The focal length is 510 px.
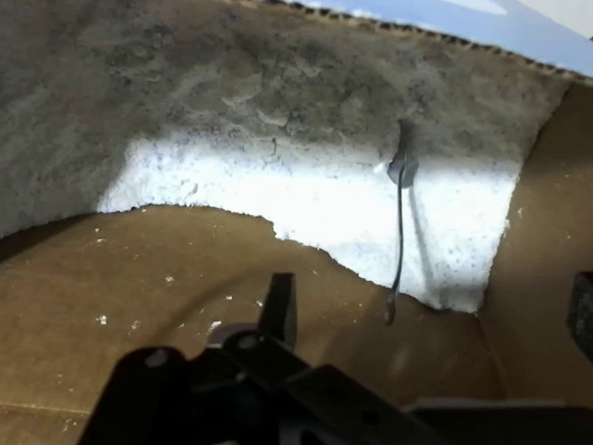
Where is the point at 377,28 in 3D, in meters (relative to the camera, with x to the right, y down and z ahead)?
(0.020, -0.047, 0.124)

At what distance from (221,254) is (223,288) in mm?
29

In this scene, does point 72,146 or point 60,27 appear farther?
point 72,146

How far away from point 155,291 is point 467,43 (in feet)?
0.661

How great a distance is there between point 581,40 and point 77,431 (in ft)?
0.815

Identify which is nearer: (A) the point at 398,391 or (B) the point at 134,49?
(A) the point at 398,391

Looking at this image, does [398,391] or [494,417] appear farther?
[398,391]

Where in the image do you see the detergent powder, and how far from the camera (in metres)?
[308,180], 0.319 metres

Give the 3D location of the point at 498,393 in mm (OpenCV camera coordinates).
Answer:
(96, 82, 236)

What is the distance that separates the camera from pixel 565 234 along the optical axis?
21.0cm

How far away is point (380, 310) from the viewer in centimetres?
28.1

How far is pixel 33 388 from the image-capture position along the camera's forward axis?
8.38 inches

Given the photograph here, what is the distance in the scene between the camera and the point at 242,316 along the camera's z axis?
0.865 feet

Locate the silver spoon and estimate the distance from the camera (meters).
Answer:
(401, 224), 0.299 meters

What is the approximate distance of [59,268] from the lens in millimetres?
273

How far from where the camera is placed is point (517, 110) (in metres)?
0.243

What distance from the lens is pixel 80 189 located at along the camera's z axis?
1.021 feet

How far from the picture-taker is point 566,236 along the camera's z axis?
210 millimetres

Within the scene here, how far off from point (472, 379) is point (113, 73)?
0.250 m
